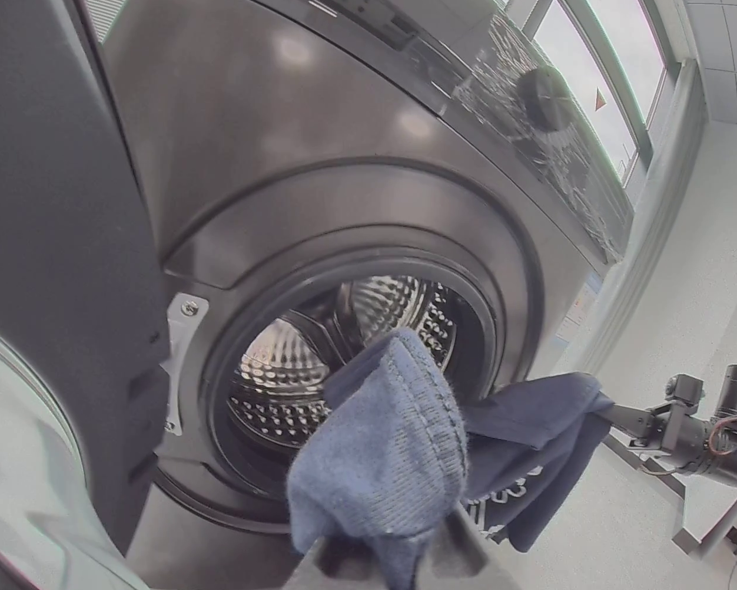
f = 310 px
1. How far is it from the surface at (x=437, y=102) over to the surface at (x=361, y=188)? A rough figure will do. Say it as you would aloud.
three inches
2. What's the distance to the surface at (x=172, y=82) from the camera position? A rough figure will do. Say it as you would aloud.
five inches
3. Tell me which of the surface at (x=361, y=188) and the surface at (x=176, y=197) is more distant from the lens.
the surface at (x=361, y=188)
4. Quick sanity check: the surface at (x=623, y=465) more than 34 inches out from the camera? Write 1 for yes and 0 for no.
1
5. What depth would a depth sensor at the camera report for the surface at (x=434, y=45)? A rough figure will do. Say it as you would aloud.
six inches
